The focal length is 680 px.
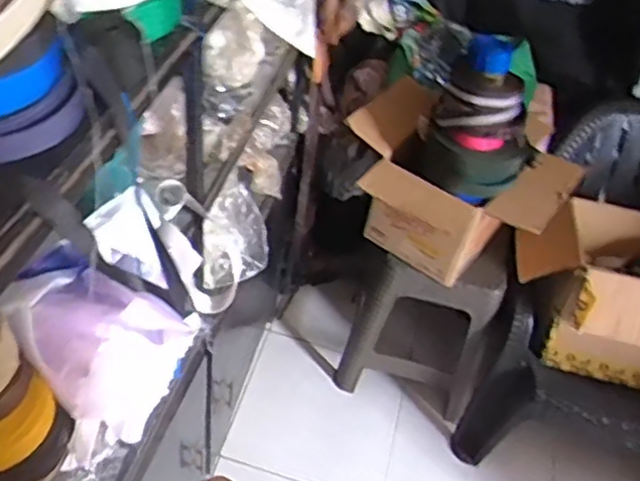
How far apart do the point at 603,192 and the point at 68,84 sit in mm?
1672

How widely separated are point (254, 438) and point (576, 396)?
76.1cm

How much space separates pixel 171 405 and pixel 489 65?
80.0 cm

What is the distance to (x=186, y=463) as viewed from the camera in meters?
1.24

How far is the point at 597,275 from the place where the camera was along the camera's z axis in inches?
53.83

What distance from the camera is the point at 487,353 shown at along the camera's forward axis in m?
1.59

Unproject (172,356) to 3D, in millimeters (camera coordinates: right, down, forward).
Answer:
(-164, 130, 747)

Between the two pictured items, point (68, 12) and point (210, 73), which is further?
point (210, 73)

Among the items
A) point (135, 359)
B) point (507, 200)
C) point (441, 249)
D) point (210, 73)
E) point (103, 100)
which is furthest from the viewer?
point (441, 249)

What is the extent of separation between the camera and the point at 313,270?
2.10m

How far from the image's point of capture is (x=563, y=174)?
1413 mm

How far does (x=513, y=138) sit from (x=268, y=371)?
89.2 cm

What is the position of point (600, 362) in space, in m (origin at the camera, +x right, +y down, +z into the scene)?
(0.605, 0.264, 1.494)

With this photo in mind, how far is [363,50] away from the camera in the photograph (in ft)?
5.73

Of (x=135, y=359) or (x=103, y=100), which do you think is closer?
(x=103, y=100)

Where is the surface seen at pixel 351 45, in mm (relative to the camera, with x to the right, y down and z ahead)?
(79, -496, 1731)

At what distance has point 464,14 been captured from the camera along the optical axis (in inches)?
64.28

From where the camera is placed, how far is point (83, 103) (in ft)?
1.74

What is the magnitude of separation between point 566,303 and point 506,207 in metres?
0.29

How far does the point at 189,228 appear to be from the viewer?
0.88 meters

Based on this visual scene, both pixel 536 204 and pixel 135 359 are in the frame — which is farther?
pixel 536 204

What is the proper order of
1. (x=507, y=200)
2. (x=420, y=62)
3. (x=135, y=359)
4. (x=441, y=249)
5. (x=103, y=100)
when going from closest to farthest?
(x=103, y=100), (x=135, y=359), (x=507, y=200), (x=441, y=249), (x=420, y=62)

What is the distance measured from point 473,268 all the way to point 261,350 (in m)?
0.64
